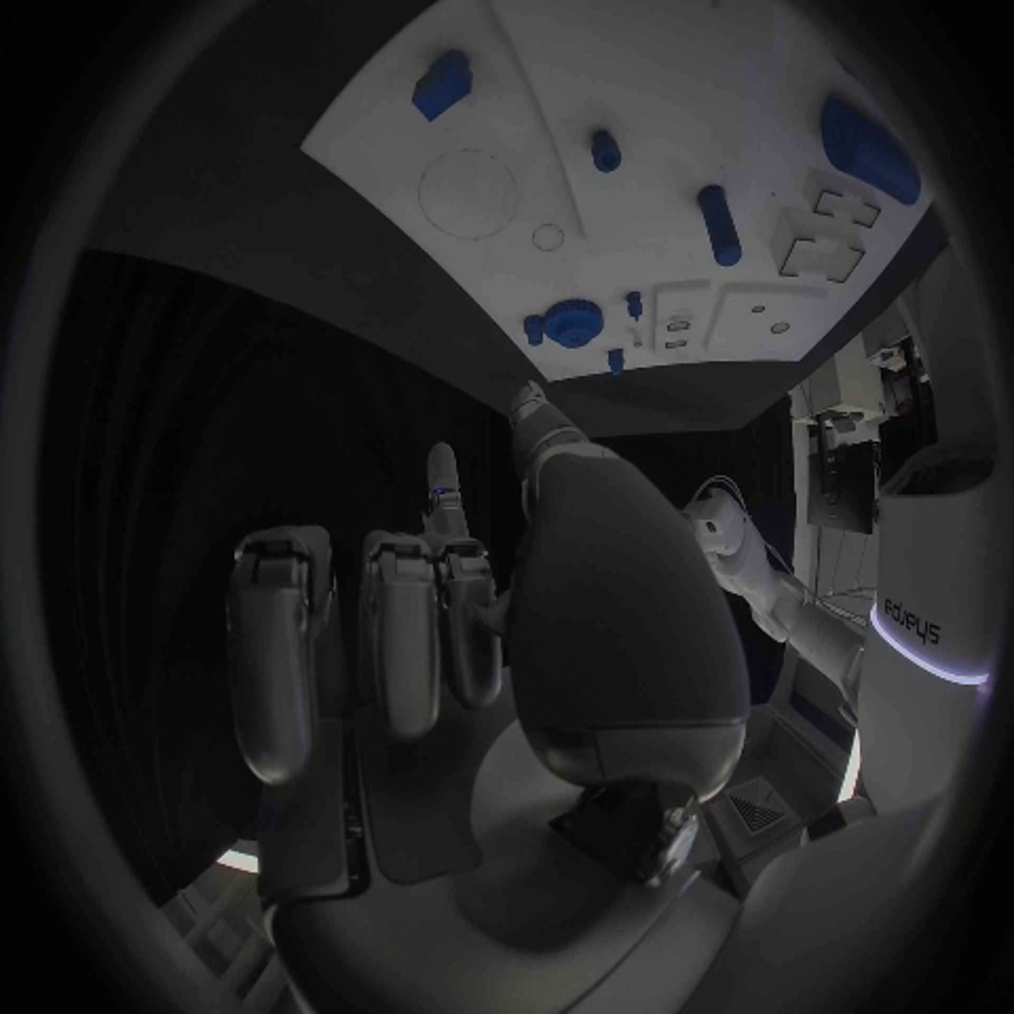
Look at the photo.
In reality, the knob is 4 centimetres wide.
